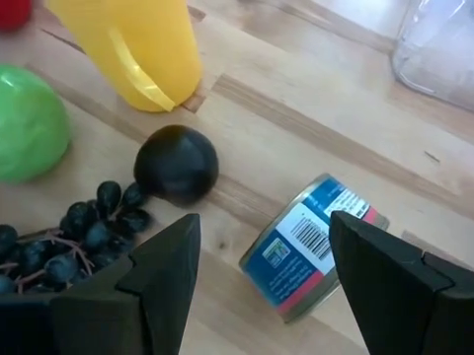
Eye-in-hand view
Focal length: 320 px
the dark round fruit near (176, 168) real width	52 millimetres.
closest between the dark round fruit near (176, 168) and the blue-and-red labelled can near (287, 262)	The blue-and-red labelled can.
